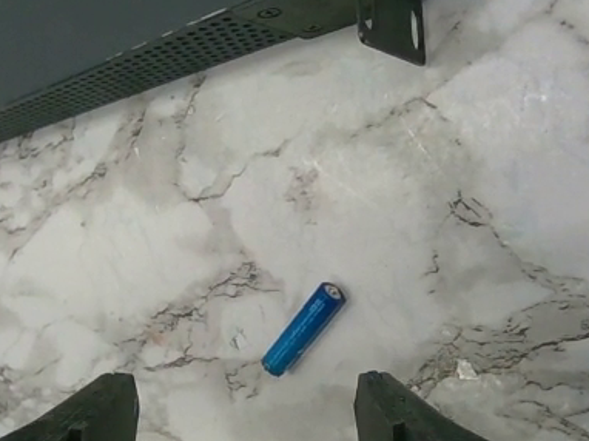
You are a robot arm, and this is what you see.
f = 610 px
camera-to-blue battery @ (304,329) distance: 8.6 in
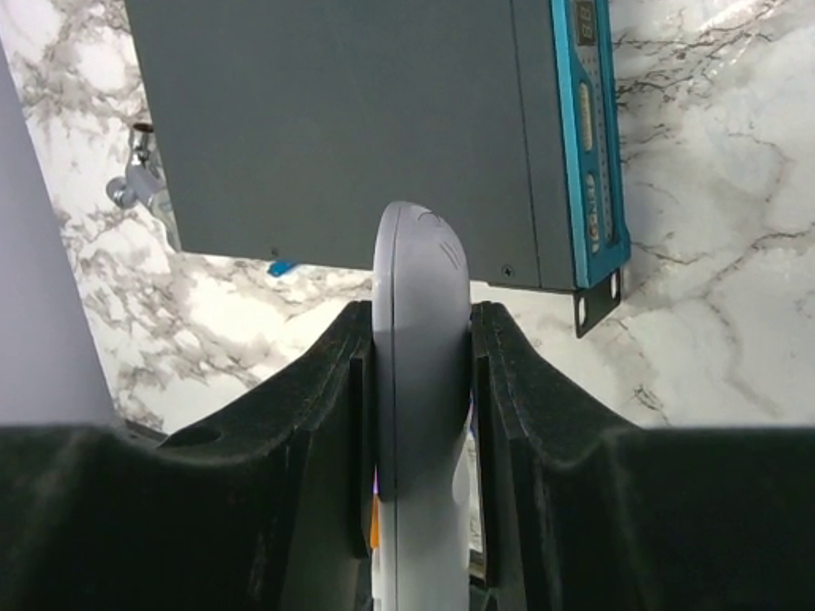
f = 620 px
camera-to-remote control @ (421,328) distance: 4.9 in
